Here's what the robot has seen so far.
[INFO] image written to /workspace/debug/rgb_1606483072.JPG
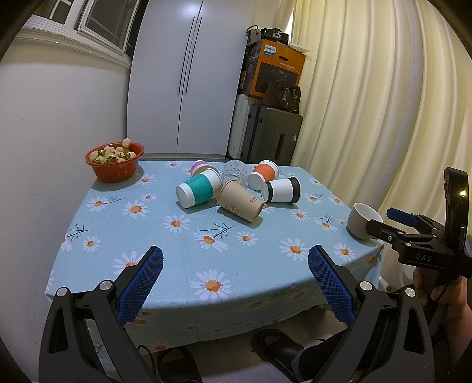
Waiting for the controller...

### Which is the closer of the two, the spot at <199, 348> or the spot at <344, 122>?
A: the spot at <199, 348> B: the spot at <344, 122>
A

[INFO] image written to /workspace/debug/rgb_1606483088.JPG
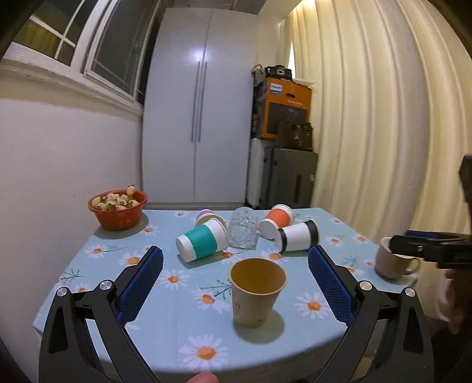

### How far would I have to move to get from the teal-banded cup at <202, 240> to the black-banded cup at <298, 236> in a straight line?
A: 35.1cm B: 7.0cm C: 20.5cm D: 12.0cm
C

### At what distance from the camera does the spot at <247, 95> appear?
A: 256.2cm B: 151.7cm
B

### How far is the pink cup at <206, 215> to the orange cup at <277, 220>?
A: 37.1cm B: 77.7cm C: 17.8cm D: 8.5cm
C

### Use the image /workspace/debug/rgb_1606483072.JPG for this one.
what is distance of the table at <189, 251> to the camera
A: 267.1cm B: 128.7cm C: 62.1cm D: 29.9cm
D

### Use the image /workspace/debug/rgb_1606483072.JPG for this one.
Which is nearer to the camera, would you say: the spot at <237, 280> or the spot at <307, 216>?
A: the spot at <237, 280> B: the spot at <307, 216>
A

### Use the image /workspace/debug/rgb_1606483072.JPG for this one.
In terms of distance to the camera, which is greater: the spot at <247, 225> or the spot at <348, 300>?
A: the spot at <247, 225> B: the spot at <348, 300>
A

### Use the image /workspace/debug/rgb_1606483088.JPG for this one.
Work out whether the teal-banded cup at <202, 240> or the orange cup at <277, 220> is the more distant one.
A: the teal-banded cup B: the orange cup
B

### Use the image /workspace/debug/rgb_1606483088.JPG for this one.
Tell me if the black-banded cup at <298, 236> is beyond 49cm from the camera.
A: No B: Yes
A

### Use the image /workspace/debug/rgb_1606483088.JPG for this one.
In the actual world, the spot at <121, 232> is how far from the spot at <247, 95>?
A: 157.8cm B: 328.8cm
A

